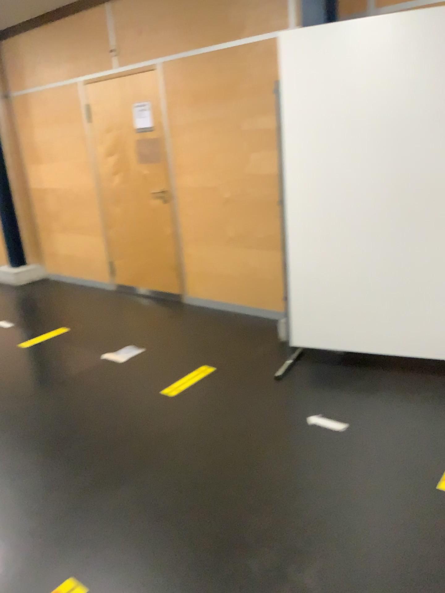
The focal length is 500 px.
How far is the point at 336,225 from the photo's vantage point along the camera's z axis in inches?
110

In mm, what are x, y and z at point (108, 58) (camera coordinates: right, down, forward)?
(-992, -2047, 4367)

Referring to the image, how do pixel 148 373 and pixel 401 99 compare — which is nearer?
pixel 401 99

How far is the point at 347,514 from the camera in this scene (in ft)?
6.30

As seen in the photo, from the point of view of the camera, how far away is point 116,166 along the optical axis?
4.55 meters

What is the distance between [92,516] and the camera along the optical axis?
202 centimetres

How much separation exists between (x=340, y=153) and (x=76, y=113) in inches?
116

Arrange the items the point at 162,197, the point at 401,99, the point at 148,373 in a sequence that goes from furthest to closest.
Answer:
the point at 162,197 → the point at 148,373 → the point at 401,99

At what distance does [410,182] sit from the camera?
8.61ft

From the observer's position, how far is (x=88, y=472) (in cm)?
231

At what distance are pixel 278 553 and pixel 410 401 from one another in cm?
126

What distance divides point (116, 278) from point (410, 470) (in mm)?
3441

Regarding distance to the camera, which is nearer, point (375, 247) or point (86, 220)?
point (375, 247)

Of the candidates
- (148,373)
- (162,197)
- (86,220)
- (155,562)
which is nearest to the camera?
(155,562)

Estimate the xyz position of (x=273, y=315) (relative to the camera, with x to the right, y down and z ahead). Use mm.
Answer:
(419, 202, 3988)

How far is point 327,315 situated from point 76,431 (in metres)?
1.58

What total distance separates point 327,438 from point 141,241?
2.77 metres

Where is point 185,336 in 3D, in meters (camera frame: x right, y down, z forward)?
(-0.28, 0.35, 3.80)

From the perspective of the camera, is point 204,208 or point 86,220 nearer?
point 204,208

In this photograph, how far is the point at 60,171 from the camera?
4.99 meters

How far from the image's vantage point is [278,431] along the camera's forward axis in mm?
2506

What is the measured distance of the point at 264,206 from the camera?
3850mm

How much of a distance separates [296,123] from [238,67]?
44.5 inches
